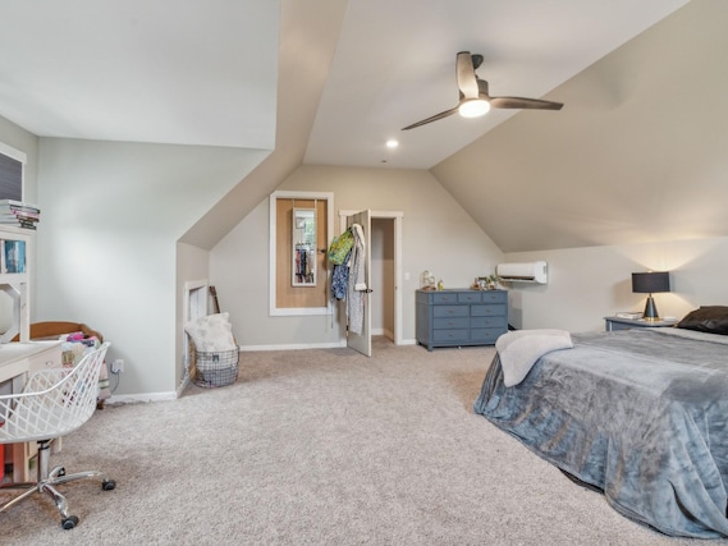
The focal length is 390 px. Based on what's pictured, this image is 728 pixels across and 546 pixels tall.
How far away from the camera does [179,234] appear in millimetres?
3411

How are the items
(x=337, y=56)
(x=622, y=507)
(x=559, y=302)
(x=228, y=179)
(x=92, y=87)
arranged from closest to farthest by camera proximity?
(x=622, y=507)
(x=92, y=87)
(x=337, y=56)
(x=228, y=179)
(x=559, y=302)

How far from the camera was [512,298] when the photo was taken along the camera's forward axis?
20.7 feet

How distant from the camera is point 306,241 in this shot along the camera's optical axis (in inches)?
222

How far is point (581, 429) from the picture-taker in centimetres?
225

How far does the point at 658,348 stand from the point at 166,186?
154 inches

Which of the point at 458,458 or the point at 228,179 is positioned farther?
the point at 228,179

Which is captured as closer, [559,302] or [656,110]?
[656,110]

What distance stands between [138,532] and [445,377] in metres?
3.05

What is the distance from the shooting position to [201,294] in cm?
473

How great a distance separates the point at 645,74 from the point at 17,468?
4.63 metres

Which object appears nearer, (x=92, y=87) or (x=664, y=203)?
(x=92, y=87)

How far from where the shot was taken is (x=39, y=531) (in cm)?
170

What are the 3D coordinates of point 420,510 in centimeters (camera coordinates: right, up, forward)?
(27, -113, 188)

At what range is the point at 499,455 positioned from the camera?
8.00ft

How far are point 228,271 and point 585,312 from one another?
467 centimetres

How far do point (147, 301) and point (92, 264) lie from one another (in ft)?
1.75

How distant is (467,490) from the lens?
2054mm

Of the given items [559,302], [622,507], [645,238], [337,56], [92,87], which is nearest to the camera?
[622,507]

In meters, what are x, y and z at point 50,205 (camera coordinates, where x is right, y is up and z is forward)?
(-2.59, 0.56, 3.17)

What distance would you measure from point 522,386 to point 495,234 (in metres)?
3.78

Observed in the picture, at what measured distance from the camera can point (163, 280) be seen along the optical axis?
3.38 meters

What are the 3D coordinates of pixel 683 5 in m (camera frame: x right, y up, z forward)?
(1.81, 1.52, 2.28)
